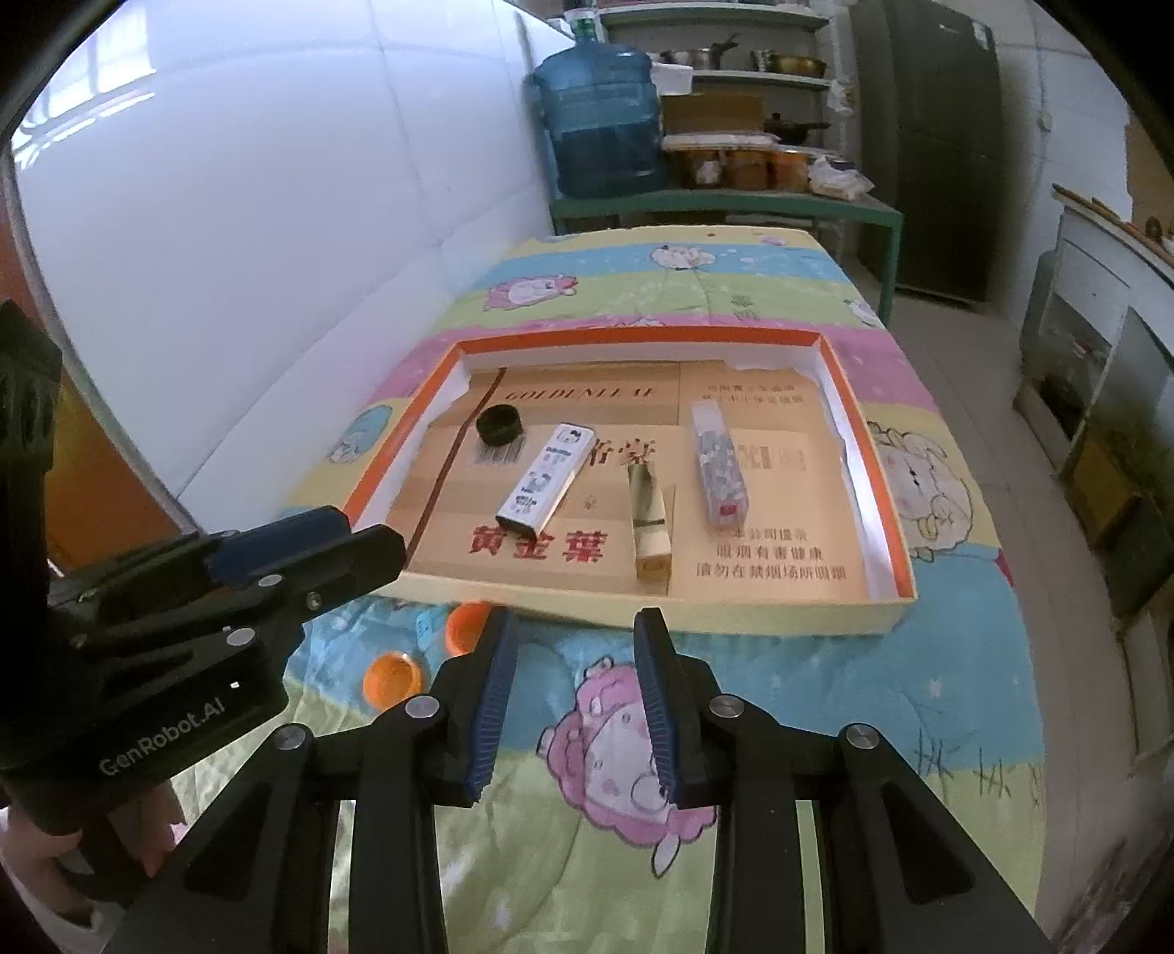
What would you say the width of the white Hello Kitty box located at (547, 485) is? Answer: 2.8cm
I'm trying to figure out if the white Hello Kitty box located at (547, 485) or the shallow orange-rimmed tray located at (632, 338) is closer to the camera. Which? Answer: the white Hello Kitty box
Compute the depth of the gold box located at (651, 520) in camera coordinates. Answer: 22.0cm
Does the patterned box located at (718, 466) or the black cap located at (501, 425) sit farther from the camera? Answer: the black cap
